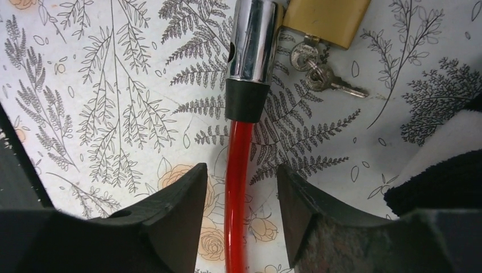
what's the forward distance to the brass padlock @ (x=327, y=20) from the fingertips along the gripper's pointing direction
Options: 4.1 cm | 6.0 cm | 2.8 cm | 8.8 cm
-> 4.1 cm
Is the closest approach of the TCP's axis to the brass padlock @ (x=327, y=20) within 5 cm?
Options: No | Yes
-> No
